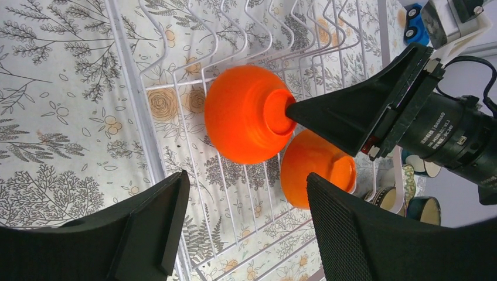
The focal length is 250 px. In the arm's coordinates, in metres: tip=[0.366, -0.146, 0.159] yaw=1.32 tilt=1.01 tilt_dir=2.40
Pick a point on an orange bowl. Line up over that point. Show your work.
Orange bowl: at (249, 126)
Going straight down, the gripper lands at: (165, 158)
Error right in the image ≈ 0.055 m
Error up in the image ≈ 0.033 m
Image right, in the arm's axes = (cos(yaw), sin(yaw)) = (cos(1.32), sin(1.32)) = (0.248, 0.969)
Image up, in the arm's axes = (-sin(yaw), cos(yaw)) = (-0.969, 0.248)
Move = error right · image right + error up · image up = 0.055 · (0.248, 0.969) + 0.033 · (-0.969, 0.248) = (-0.018, 0.061) m
New position = tip + move = (0.366, -0.146) + (-0.018, 0.061) = (0.348, -0.085) m
Length of the move = √((-0.018)² + 0.061²) = 0.064 m
Lined up before the move (within 0.02 m)? 0.064 ≥ 0.02, so no
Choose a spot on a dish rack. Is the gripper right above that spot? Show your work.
Dish rack: at (318, 17)
Going straight down, the gripper lands at: (165, 158)
Error right in the image ≈ 0.243 m
Error up in the image ≈ 0.213 m
Image right, in the arm's axes = (cos(yaw), sin(yaw)) = (cos(1.32), sin(1.32)) = (0.248, 0.969)
Image up, in the arm's axes = (-sin(yaw), cos(yaw)) = (-0.969, 0.248)
Move = error right · image right + error up · image up = 0.243 · (0.248, 0.969) + 0.213 · (-0.969, 0.248) = (-0.146, 0.288) m
New position = tip + move = (0.366, -0.146) + (-0.146, 0.288) = (0.220, 0.142) m
Length of the move = √((-0.146)² + 0.288²) = 0.323 m
Lined up (within 0.02 m)? 0.323 ≥ 0.02, so no
